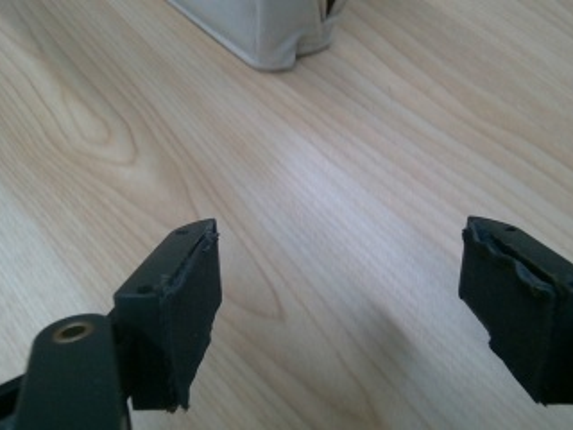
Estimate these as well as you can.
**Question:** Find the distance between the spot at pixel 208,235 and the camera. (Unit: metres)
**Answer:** roughly 0.088 m

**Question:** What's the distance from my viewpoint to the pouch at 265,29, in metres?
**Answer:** roughly 0.149 m

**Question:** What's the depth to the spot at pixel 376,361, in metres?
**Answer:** roughly 0.116 m

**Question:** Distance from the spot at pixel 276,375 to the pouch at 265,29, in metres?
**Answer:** roughly 0.123 m

